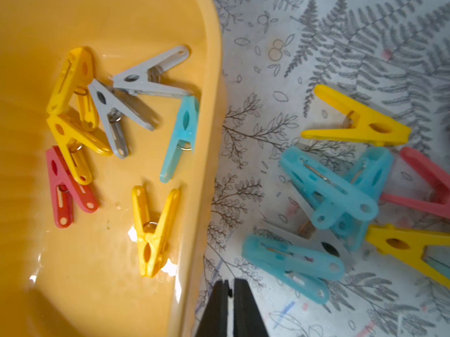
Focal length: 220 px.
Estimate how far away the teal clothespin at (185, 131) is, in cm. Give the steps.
Physical span: about 4.9 cm
Edge pixels: (174, 171), (195, 97)
Span in the image = sqrt((195 - 174)^2 + (171 - 97)^2) = 77 px
Distance = focal length * physical span / span in the image = 220 * 4.9 / 77 = 14.0 cm
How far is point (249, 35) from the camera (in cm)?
14.8
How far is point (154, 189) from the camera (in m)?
0.15
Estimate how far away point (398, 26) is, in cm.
13.0
